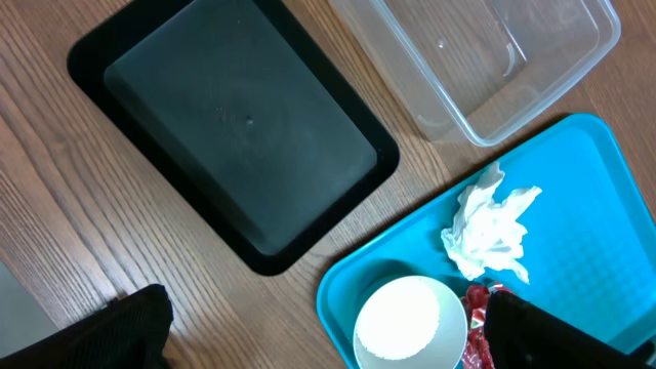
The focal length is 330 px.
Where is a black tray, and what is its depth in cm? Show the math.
Location: (227, 95)
Endpoints: (162, 173), (311, 39)
Span in the image = √((311 - 162)² + (173 - 39)²) = 200 px
Physical span ≈ 20.6 cm
Distance from the camera = focal length × physical span / span in the image = 330 × 20.6 / 200 = 34.0 cm
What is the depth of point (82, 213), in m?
0.320
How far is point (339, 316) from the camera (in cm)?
36.7
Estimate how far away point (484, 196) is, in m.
0.340
